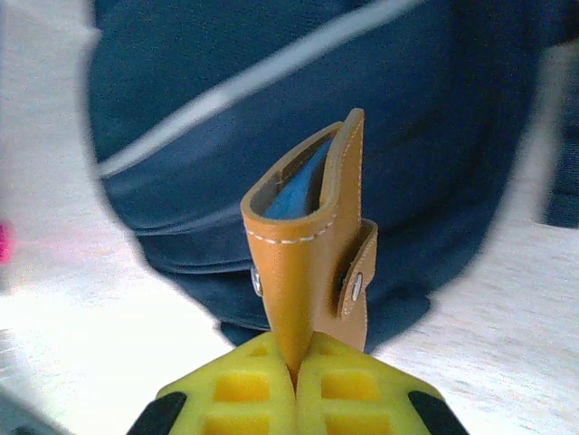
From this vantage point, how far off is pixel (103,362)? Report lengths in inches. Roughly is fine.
approximately 17 inches

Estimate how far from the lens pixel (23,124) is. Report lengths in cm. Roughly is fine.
approximately 56 centimeters

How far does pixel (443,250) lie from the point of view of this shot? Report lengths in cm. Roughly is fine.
approximately 22 centimeters

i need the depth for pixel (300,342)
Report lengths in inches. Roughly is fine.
approximately 3 inches

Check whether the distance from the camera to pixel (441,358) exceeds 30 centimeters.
no

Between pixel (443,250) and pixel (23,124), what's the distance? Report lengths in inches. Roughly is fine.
approximately 25 inches

